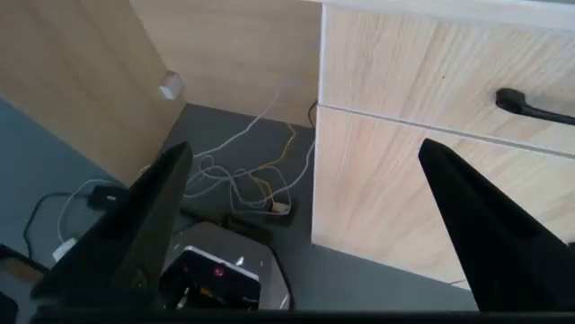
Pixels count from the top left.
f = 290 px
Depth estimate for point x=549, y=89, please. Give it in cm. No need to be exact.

Around 29 centimetres

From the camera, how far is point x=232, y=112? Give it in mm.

Around 1492 millimetres

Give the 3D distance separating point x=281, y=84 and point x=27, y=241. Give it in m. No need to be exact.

Around 1.24 metres

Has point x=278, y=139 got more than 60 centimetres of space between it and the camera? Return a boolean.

True

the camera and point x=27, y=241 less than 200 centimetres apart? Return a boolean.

True

